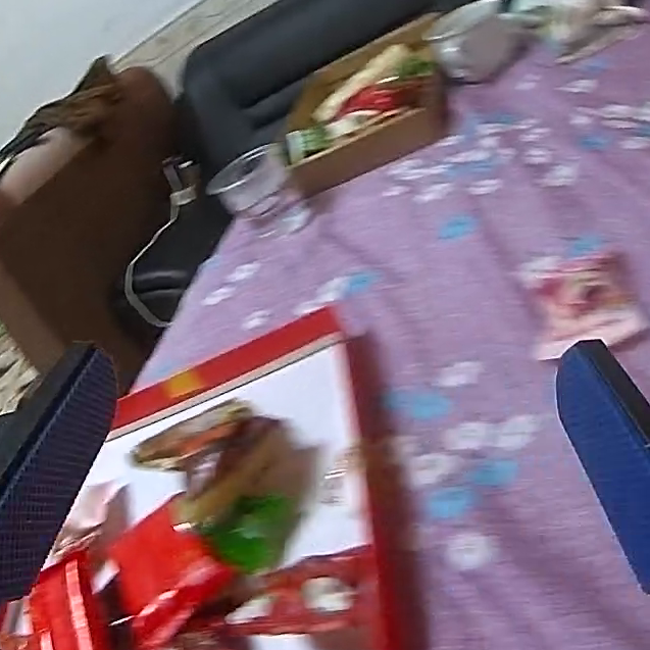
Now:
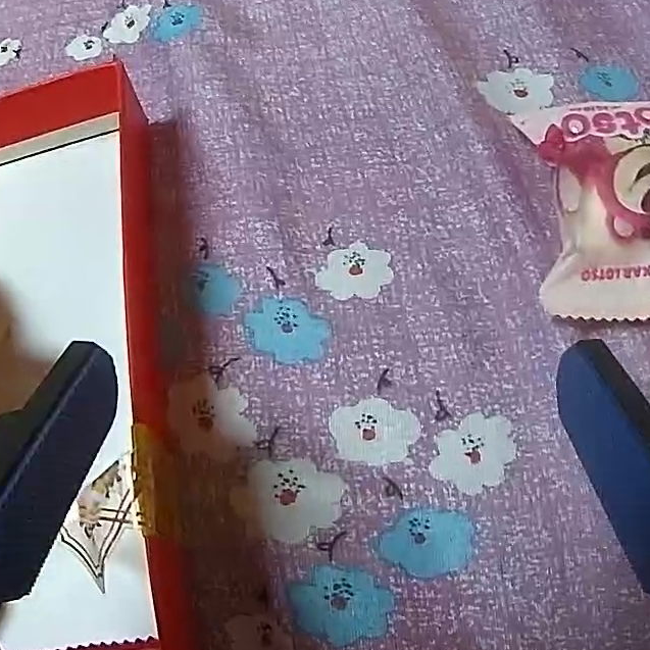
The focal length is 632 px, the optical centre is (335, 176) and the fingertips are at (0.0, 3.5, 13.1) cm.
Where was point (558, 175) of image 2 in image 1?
[545, 301]
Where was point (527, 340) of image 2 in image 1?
[540, 378]
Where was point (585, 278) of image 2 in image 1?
[558, 340]
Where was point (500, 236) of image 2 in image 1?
[524, 338]
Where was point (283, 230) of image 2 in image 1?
[424, 365]
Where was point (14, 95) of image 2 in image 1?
[269, 334]
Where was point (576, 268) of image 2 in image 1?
[553, 337]
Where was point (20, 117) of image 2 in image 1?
[275, 345]
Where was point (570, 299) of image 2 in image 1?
[555, 350]
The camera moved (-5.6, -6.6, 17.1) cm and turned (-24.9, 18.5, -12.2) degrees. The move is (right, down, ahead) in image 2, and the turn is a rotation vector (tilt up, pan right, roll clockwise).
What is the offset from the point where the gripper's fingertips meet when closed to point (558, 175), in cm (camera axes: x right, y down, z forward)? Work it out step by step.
Match in image 1: (545, 301)
Lens distortion: small
Corrected for the turn = (545, 301) rotated by (24.9, -18.5, 12.2) degrees = (332, 41)
Disparity in x = 332 - 558 = -226 px
Pixels from centre = 332 - 335 = -3 px
Depth = (focal length * move right - pixels from centre * move ahead) / disparity = (632 * (-5.6) - (-3) * 17.1) / (-226) = (-3539.2 - (-51.3)) / (-226) = -3487.9 / (-226) = 15.4 cm
Right of the camera: about 5.7 cm
Down from the camera: about 0.0 cm
Offset = (right, down, depth) - fingertips = (5.7, 0.0, 15.4) - (0.0, 3.5, 13.1) = (5.7, -3.5, 2.3) cm
Between the fingers? no
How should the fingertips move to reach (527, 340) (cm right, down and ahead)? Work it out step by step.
Match in image 1: (540, 378)
Lens distortion: too large to triangulate
Depth by eye: about 14.6 cm
Right of the camera: about 4.7 cm
Down from the camera: about 4.0 cm
Offset = (right, down, depth) - fingertips = (4.7, 4.0, 14.6) - (0.0, 3.5, 13.1) = (4.7, 0.5, 1.5) cm
Between the fingers? maybe
